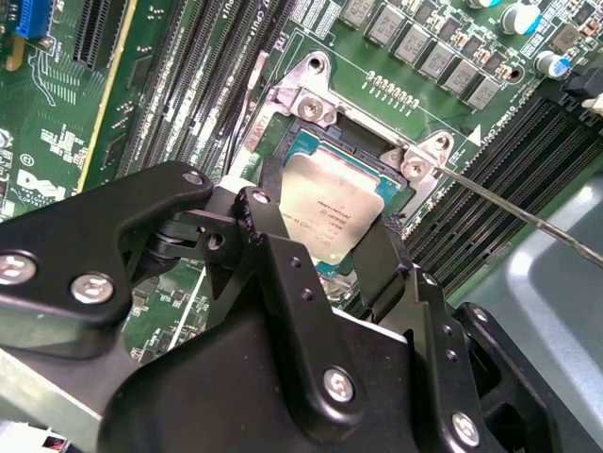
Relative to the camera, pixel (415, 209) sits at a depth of 0.16 meters.
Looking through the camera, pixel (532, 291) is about 0.16 meters away.
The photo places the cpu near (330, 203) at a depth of 0.15 meters.
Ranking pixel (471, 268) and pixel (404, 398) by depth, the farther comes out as pixel (471, 268).
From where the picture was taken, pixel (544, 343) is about 0.14 meters away.
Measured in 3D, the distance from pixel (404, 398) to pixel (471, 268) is 0.12 meters.
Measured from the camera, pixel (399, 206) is 0.16 meters away.
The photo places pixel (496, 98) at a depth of 0.13 meters.
